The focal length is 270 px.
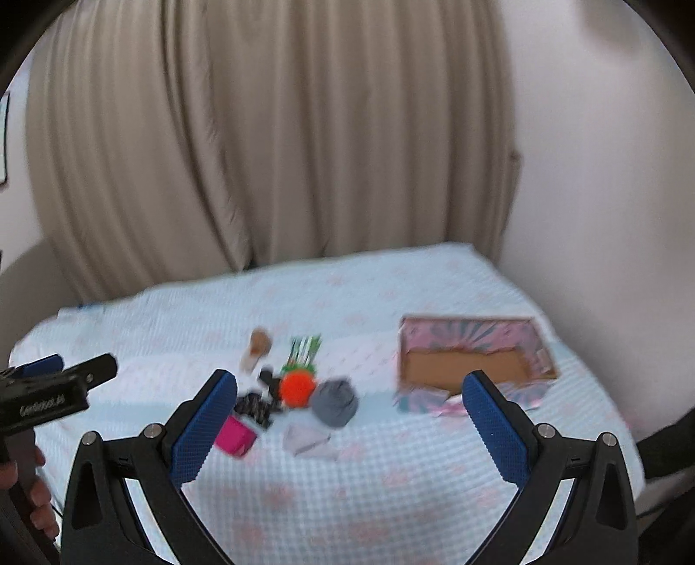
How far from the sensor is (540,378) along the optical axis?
1.238ft

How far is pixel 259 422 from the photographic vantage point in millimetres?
449

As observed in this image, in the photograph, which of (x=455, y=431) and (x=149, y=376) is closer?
(x=455, y=431)

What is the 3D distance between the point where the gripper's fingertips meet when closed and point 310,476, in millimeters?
365

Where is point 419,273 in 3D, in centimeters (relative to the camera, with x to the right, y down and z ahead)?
(22.4, -7.4, 81.9)

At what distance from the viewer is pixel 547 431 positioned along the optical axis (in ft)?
0.198

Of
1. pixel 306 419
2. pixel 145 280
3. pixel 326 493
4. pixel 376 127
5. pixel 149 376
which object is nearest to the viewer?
pixel 326 493

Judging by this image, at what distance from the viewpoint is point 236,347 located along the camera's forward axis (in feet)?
2.082

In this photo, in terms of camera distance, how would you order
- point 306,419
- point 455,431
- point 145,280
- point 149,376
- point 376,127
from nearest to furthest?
point 455,431 < point 306,419 < point 149,376 < point 376,127 < point 145,280

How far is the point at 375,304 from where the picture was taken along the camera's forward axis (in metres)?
0.738

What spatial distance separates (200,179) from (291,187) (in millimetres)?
321

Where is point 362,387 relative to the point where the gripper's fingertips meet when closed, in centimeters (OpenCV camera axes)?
(2.8, 14.8, 40.1)

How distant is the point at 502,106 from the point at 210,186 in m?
1.080

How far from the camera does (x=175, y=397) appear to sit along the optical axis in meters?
0.503

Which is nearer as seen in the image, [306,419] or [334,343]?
[306,419]

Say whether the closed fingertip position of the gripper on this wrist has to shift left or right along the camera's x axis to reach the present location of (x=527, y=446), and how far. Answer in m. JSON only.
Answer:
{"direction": "right", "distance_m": 0.052}

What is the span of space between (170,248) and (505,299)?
3.818ft

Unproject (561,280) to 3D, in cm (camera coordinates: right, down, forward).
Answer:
(71.1, -5.5, 68.3)

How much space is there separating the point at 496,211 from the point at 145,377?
1.317 metres

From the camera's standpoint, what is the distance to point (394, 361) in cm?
57.5

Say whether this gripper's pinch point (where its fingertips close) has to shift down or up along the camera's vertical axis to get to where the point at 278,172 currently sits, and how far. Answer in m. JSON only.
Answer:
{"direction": "up", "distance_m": 0.432}

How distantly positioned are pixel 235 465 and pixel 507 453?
479 mm

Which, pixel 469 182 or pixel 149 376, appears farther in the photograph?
pixel 469 182

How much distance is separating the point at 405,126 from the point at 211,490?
109.0 cm

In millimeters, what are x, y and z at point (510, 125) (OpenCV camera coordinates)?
(601, -633, 703)

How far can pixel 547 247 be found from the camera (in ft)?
2.390

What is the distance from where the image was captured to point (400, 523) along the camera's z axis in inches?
11.60
